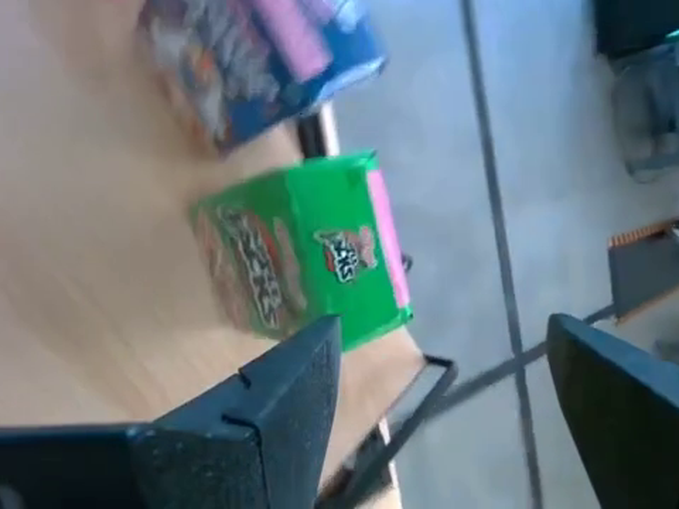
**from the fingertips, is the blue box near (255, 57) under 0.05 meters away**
nope

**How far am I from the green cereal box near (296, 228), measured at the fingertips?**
roughly 0.091 meters

